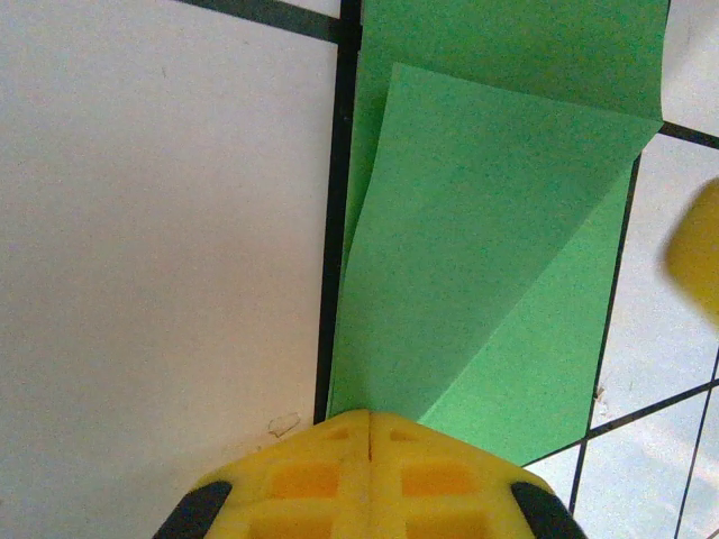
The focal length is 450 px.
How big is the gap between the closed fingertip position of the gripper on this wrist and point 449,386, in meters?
0.025

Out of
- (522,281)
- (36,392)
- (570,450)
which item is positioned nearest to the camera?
(36,392)

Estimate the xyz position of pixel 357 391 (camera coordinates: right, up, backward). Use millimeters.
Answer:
(0, -24, -90)

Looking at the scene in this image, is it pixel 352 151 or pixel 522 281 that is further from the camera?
pixel 522 281

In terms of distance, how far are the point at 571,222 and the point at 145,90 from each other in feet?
0.327

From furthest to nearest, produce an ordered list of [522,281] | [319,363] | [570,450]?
1. [570,450]
2. [522,281]
3. [319,363]

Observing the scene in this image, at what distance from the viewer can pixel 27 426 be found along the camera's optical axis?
0.203 ft

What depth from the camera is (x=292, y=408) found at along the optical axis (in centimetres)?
8.4

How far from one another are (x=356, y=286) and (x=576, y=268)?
0.243ft

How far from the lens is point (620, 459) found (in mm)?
166

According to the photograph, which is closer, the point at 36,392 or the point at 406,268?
the point at 36,392

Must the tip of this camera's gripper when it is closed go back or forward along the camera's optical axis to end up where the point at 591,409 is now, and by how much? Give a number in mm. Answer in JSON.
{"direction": "forward", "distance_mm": 52}

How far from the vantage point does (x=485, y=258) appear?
10.0 cm

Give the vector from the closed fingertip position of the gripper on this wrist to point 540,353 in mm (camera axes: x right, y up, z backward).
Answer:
(50, 12, -30)

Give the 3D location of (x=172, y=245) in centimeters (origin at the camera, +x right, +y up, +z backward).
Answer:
(-2.8, 0.4, -6.7)

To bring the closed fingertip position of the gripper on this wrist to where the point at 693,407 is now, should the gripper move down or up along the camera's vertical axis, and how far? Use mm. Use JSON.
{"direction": "down", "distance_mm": 25}

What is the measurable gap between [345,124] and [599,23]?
0.249 feet

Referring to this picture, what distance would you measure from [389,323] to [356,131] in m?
0.038

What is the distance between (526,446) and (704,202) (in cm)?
9.2

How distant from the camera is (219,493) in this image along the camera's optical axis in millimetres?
61

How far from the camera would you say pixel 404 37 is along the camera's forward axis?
79 mm

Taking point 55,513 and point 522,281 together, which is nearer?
point 55,513

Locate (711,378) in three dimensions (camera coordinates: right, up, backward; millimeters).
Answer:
(160, -48, -199)

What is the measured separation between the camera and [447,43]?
84 millimetres

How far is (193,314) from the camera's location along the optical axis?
2.79 inches

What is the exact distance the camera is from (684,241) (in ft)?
0.203

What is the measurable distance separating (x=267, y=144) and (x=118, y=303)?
3.3 cm
